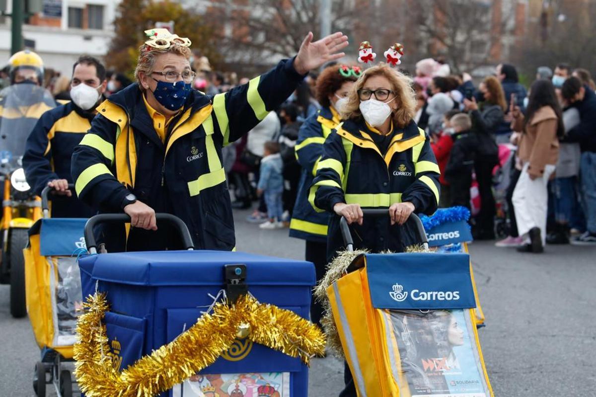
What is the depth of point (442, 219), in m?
6.95
